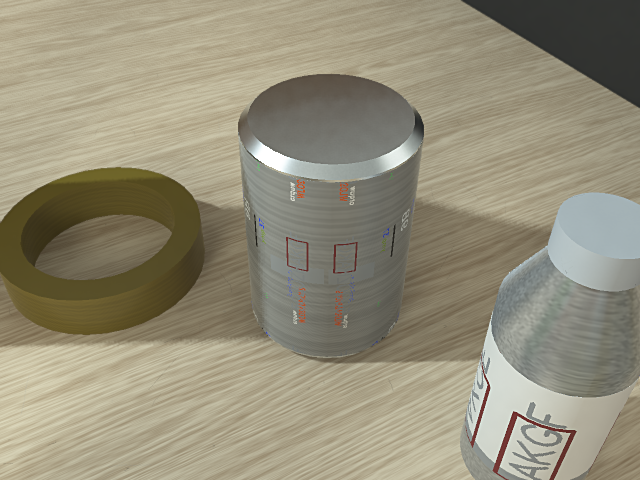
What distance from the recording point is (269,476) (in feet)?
0.911

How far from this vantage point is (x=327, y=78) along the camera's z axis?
295mm

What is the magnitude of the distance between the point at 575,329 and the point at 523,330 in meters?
0.016

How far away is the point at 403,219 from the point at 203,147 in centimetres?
20.5

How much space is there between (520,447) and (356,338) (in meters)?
0.090

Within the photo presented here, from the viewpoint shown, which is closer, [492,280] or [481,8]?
[492,280]

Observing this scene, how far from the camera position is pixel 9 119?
0.469 m

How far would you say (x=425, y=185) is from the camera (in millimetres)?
420

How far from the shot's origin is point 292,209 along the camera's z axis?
0.262 meters

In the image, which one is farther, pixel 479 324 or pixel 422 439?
pixel 479 324

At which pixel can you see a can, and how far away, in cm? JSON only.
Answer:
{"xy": [328, 209], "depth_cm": 25.8}

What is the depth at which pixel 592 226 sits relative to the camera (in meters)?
0.203

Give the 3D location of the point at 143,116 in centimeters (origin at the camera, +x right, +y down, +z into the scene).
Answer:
(-12.1, -8.4, 47.4)

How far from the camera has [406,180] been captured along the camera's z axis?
10.48 inches

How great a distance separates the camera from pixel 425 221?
39.5cm

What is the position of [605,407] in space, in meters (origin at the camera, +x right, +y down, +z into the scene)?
(0.093, 0.054, 0.225)

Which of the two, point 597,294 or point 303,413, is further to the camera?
point 303,413

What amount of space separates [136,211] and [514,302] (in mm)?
241
